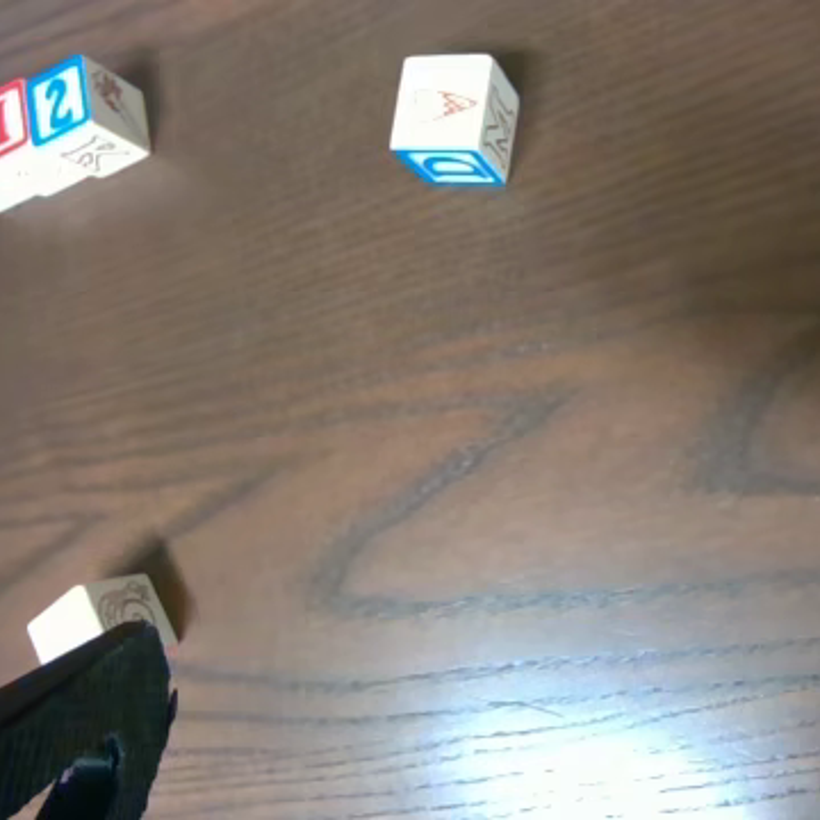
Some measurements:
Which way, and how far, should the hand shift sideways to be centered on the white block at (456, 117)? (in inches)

left 0.8 in

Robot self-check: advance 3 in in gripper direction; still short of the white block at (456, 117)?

yes

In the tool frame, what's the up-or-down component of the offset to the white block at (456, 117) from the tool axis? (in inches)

up 2.3 in

